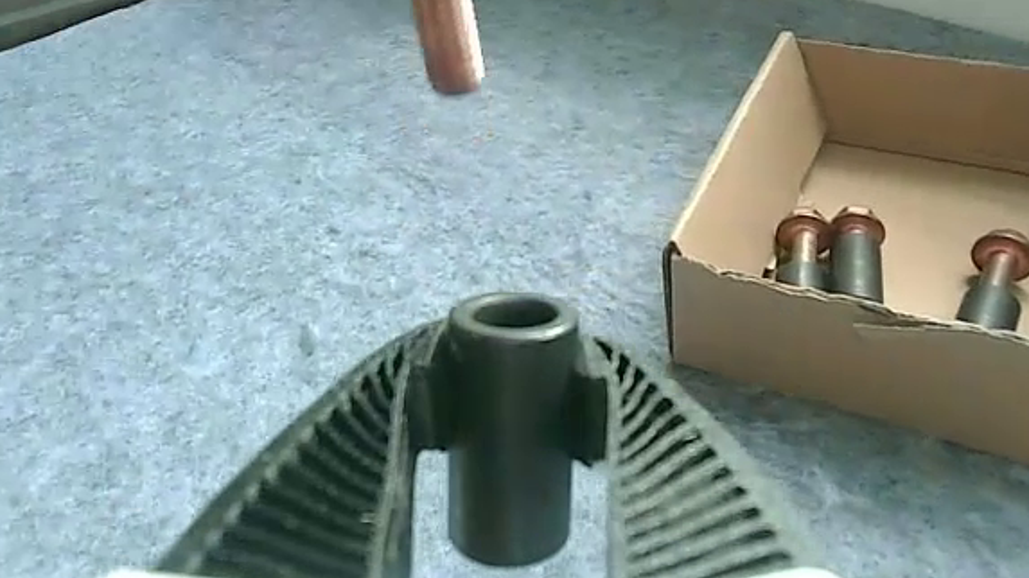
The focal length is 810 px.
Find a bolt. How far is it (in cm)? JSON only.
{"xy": [803, 232], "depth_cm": 30.2}
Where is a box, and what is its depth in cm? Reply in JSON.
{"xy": [959, 148], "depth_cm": 34.7}
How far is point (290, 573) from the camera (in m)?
0.078
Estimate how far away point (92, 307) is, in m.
0.325
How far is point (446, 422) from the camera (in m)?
0.114
